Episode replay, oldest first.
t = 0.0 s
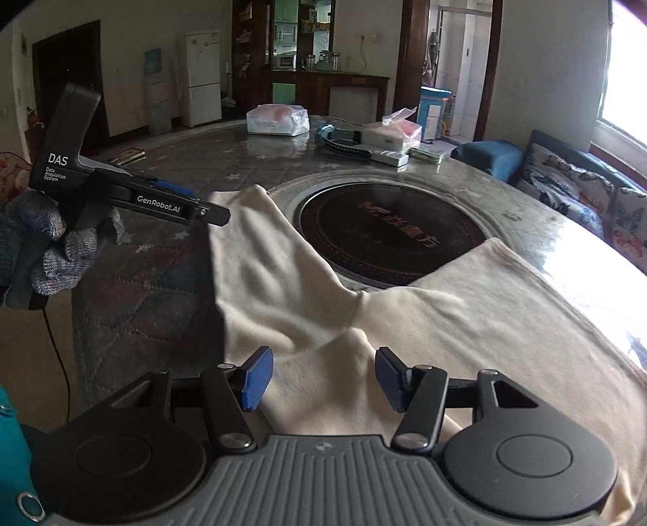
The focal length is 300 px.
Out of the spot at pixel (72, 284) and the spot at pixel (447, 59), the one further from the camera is the spot at pixel (447, 59).
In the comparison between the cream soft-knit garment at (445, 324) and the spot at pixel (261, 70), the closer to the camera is the cream soft-knit garment at (445, 324).
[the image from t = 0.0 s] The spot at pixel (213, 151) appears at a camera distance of 53.0 cm.
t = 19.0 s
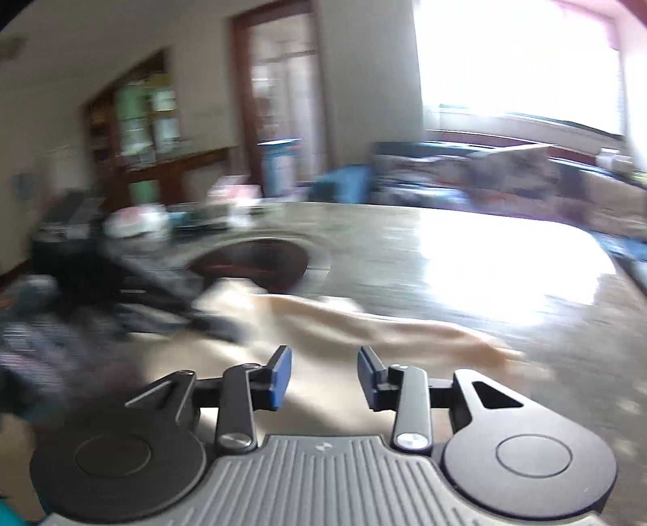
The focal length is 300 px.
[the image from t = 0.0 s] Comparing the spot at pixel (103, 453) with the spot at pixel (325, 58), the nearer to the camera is the spot at pixel (103, 453).
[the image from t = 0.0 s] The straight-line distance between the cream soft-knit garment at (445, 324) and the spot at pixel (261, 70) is 453.0 cm.
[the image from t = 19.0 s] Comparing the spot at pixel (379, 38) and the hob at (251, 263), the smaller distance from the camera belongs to the hob at (251, 263).
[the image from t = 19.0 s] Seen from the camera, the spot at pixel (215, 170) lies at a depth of 251.3 cm.
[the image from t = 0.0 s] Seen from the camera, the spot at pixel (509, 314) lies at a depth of 21.9 cm.
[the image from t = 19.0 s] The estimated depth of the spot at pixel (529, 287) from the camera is 30.4 cm.
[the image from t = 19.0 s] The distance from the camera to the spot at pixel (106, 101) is 283.0 cm.
